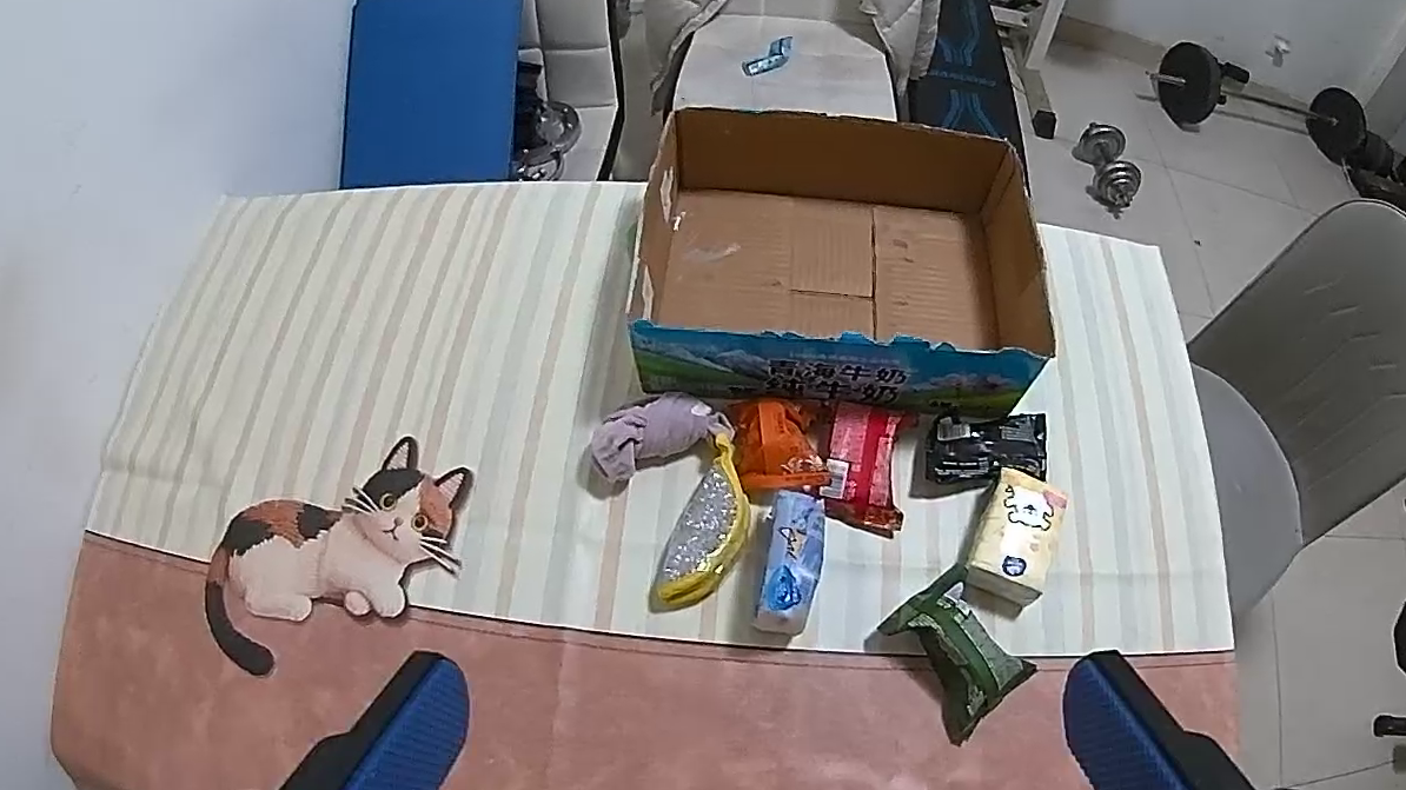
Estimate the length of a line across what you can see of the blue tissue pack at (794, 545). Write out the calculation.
Actual size ≈ 10.2 cm
Opposite edges: (782, 632), (803, 492)
Size in the image = √((803 - 782)² + (632 - 492)²) = 142 px
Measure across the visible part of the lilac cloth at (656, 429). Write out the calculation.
Actual size ≈ 10.3 cm
Opposite edges: (592, 458), (710, 406)
Size in the image = √((710 - 592)² + (458 - 406)²) = 129 px
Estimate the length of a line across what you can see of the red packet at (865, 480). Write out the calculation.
Actual size ≈ 9.8 cm
Opposite edges: (859, 525), (876, 407)
Size in the image = √((876 - 859)² + (525 - 407)²) = 119 px
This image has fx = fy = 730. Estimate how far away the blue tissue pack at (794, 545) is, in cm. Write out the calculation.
Depth = focal length × actual size / size in the image = 730 × 10.2 / 142 = 52.4 cm
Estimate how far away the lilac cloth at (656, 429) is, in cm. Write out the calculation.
Depth = focal length × actual size / size in the image = 730 × 10.3 / 129 = 58.3 cm
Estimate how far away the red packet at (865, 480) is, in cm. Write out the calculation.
Depth = focal length × actual size / size in the image = 730 × 9.8 / 119 = 60.1 cm
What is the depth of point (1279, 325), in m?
0.898
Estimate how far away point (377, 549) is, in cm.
55.1
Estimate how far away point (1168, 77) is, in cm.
193.2
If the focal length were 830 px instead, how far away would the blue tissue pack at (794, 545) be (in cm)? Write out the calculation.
Depth = focal length × actual size / size in the image = 830 × 10.2 / 142 = 59.6 cm
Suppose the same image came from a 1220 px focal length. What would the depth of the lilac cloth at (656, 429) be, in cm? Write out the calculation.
Depth = focal length × actual size / size in the image = 1220 × 10.3 / 129 = 97.4 cm
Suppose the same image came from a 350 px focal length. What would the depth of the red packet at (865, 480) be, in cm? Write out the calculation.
Depth = focal length × actual size / size in the image = 350 × 9.8 / 119 = 28.8 cm
